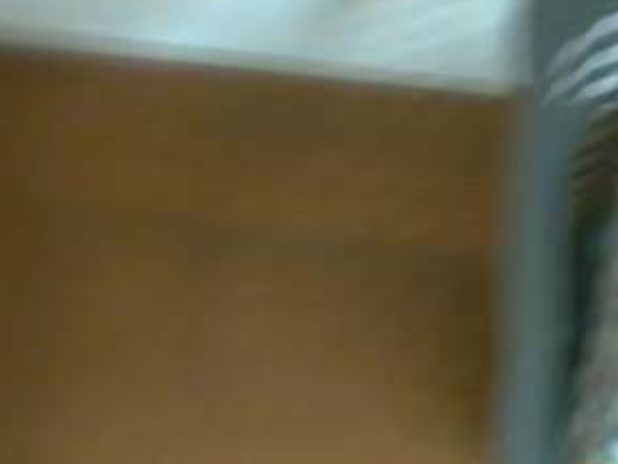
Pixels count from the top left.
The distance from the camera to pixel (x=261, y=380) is 21 in.
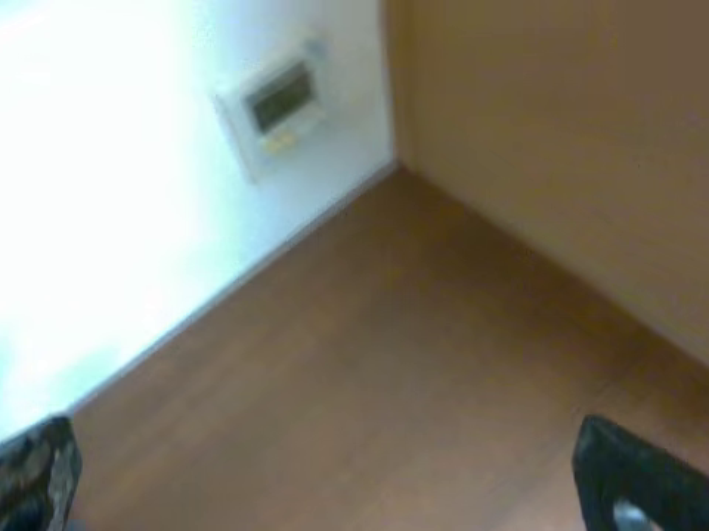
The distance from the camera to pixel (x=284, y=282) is 25 in.
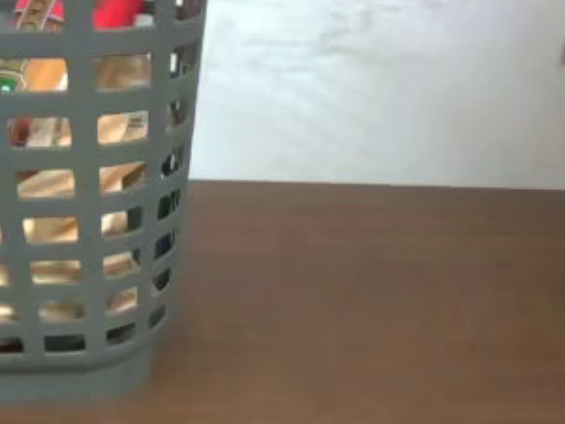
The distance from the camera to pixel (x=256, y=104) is 23 in.
